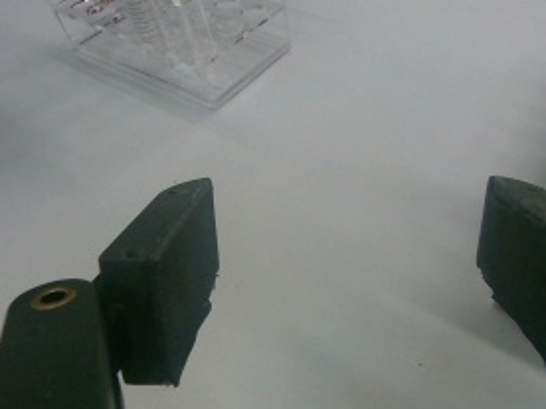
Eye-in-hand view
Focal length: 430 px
quick check: the spot at x=147, y=319 or the spot at x=479, y=89 closer to cam?
a. the spot at x=479, y=89
b. the spot at x=147, y=319
Answer: b. the spot at x=147, y=319
Okay, the spot at x=517, y=127 versus the spot at x=321, y=289: which one's closer to the camera?
a. the spot at x=517, y=127
b. the spot at x=321, y=289
Answer: b. the spot at x=321, y=289
what depth is the spot at x=493, y=208 at
a. 0.090 m
b. 0.181 m
Answer: a. 0.090 m
Camera distance of the spot at x=422, y=133?
a. 0.119 m
b. 0.240 m
c. 0.486 m
d. 0.059 m
Answer: b. 0.240 m
dist the spot at x=285, y=115 to the spot at x=517, y=127?
a. 0.136 m
b. 0.202 m
Answer: a. 0.136 m
Depth to the spot at x=285, y=115, please.
a. 0.082 m
b. 0.148 m
c. 0.267 m
d. 0.045 m
Answer: c. 0.267 m
